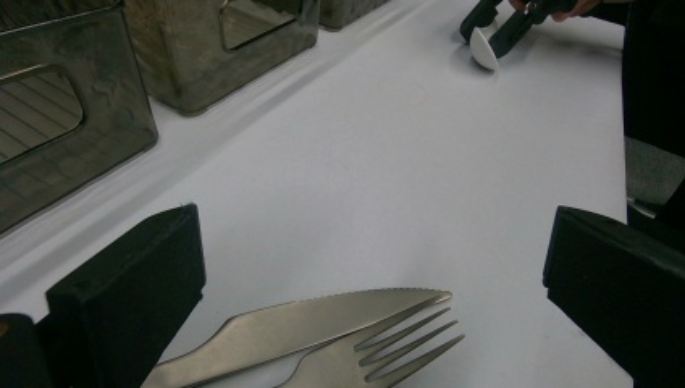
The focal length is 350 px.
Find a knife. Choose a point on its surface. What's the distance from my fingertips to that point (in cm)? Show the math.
Where the fingertips would meet: pixel (372, 217), depth ≈ 11.4 cm
Knife: pixel (267, 333), depth ≈ 14.1 cm
Forward = object depth - fingertip depth = 14.1 - 11.4 = 2.7 cm
Right of the fingertips ≈ -4.0 cm
Down from the fingertips ≈ 4.9 cm
Total distance = √(forward² + right² + down²) = √(2.7² + (-4.0)² + 4.9²) = 6.9 cm
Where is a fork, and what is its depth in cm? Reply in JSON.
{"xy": [341, 366], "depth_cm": 13.6}
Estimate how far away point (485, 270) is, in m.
0.176
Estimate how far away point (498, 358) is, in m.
0.147
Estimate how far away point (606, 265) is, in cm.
6.8
